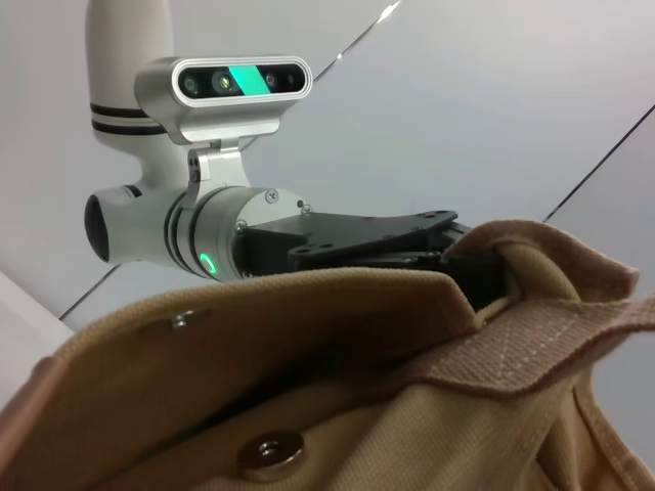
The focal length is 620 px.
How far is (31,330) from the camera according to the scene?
0.658 meters

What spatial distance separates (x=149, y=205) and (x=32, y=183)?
1.387 ft

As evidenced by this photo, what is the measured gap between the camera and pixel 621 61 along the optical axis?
97.7cm

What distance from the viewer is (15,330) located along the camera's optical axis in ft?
2.043

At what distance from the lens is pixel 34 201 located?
74.1cm

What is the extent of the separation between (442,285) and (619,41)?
0.964 meters

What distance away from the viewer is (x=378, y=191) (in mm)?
892

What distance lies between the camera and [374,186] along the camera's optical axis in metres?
0.888

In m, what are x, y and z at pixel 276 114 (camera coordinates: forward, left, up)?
(0.349, 0.033, 0.075)

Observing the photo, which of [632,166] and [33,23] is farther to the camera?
[632,166]

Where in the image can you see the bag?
(337, 409)

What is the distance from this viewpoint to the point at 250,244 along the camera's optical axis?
11.11 inches

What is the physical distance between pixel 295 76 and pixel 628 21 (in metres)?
0.833

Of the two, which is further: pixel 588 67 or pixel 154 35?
pixel 588 67

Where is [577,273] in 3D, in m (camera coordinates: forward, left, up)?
(0.175, -0.068, -0.007)

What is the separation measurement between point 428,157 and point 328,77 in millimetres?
189

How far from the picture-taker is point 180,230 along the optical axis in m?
0.339

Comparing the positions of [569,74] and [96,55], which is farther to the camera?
[569,74]
